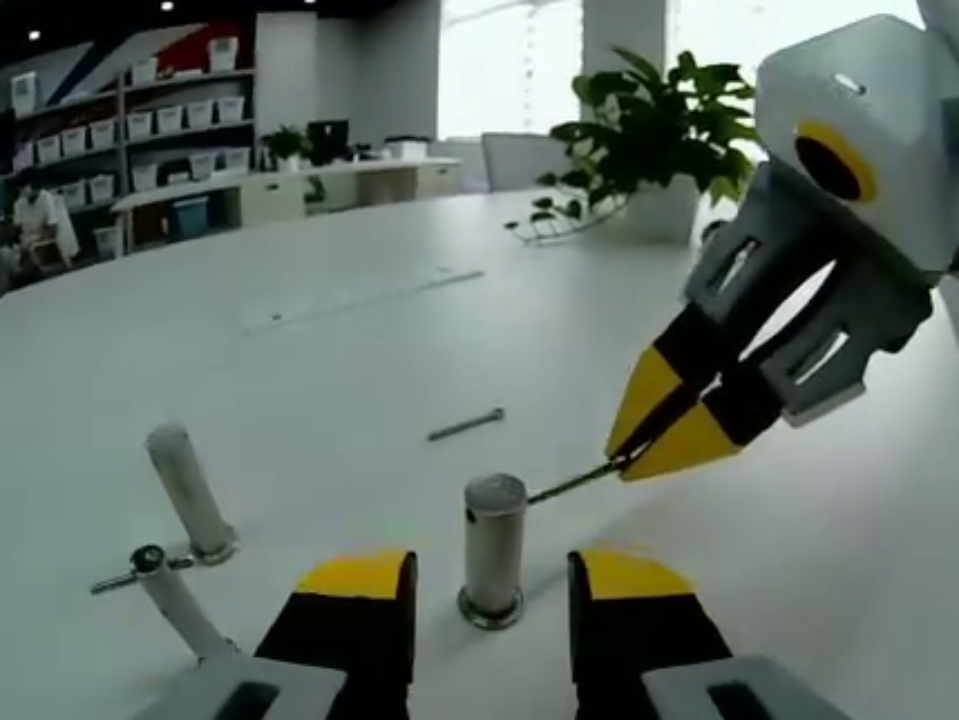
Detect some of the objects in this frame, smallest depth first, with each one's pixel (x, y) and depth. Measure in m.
metal cylinder: [168, 591]; 0.106 m
metal cylinder: [171, 450]; 0.154 m
metal cylinder: [490, 595]; 0.154 m
green potted plant: [649, 141]; 0.706 m
white desk: [262, 197]; 2.440 m
green potted plant: [287, 144]; 2.770 m
white storage bin: [101, 186]; 3.274 m
white storage bin: [139, 126]; 3.301 m
white storage bin: [171, 117]; 3.444 m
white storage bin: [222, 52]; 3.592 m
white storage bin: [200, 115]; 3.621 m
white storage bin: [231, 108]; 3.814 m

